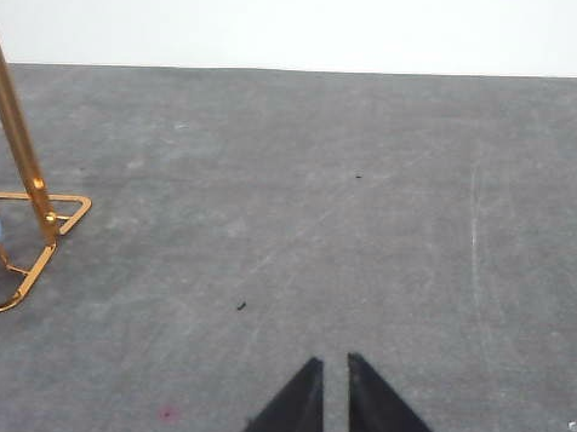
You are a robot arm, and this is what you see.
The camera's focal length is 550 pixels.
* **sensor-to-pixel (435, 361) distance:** 27.3 cm
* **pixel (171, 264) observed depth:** 35.0 cm
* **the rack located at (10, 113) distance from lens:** 31.9 cm
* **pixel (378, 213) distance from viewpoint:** 40.0 cm
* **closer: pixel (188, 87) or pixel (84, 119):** Pixel (84, 119)
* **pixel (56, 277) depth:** 34.1 cm
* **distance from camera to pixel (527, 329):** 29.0 cm
